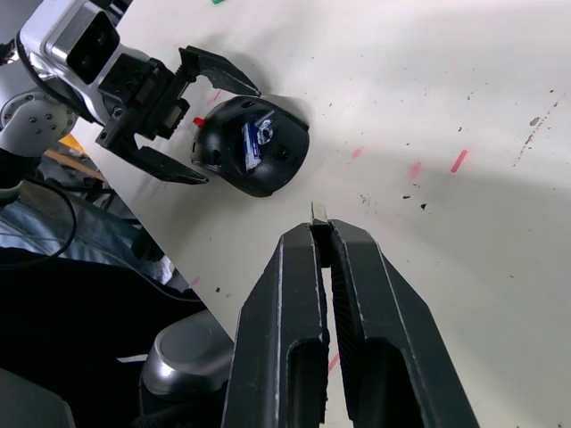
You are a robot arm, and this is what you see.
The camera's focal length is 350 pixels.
Input: I want to know how far the spot at pixel (402,18) is from the camera.
1: 0.208 metres
2: 0.141 metres
3: 0.305 metres
4: 0.096 metres
Output: 1
Input: How far is the spot at pixel (219,203) from where the picture was taken?
1: 0.253 metres
2: 0.071 metres
3: 0.134 metres
Output: 1
Input: What's the range from the camera to the spot at pixel (249,270)?
1: 0.211 metres
2: 0.148 metres
Output: 1
Input: How far is the spot at pixel (249,270) to the spot at pixel (402,18)?
1: 0.087 metres
2: 0.178 metres
Output: 2
